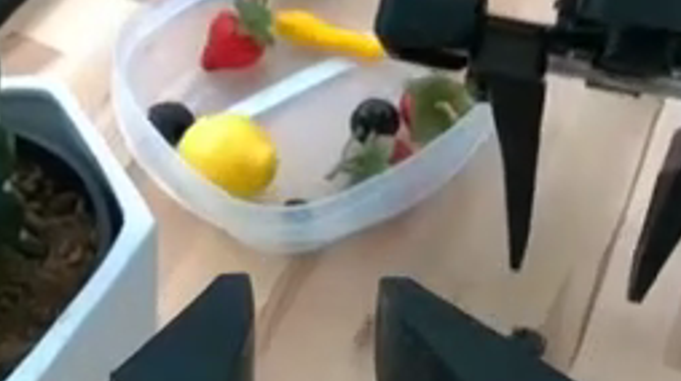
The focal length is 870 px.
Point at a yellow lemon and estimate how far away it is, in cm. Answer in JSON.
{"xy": [223, 148], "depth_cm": 42.5}
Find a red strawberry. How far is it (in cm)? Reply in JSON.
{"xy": [237, 36], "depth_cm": 50.1}
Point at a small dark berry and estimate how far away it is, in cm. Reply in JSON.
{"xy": [170, 116], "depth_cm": 45.7}
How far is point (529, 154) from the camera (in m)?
0.344
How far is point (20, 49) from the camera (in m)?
0.535
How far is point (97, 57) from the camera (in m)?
0.528
